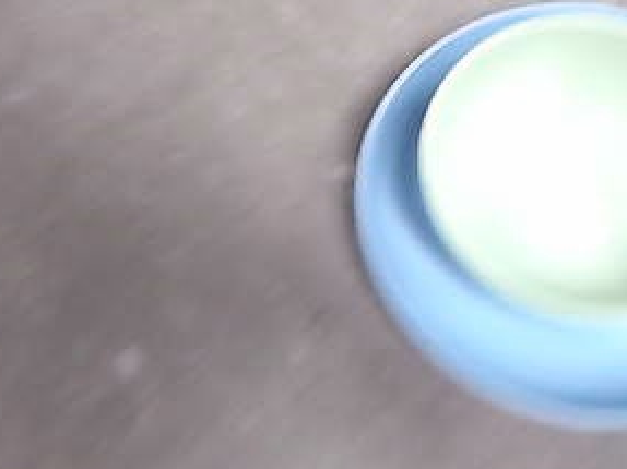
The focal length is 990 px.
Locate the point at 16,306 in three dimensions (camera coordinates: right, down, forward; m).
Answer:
(-0.122, 0.030, 0.431)

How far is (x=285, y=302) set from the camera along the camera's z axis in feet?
1.400

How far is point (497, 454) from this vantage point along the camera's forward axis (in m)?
0.397

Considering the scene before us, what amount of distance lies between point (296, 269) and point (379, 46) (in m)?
0.122

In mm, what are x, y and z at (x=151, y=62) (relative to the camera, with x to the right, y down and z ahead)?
(-74, -80, 478)

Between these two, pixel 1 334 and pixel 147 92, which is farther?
pixel 147 92

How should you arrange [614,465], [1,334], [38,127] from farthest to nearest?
1. [38,127]
2. [1,334]
3. [614,465]

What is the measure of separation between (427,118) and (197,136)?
0.355 ft

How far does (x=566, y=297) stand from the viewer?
0.404m

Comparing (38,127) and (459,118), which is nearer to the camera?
(459,118)

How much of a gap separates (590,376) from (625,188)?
0.092 meters

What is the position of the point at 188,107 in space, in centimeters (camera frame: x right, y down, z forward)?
(-5.6, -5.8, 46.8)

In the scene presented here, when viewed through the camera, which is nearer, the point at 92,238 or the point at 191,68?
the point at 92,238

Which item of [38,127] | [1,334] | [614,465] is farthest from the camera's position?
[38,127]

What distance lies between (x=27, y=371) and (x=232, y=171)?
12.1 cm

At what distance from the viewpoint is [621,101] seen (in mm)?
440

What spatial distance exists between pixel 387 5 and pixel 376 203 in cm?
11.8

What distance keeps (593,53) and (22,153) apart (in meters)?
0.255

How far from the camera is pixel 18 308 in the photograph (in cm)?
43.0

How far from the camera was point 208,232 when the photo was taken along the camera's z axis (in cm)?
44.2

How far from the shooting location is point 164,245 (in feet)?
1.442

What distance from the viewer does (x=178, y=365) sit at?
41.7cm

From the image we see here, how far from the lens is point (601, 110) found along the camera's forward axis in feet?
1.470
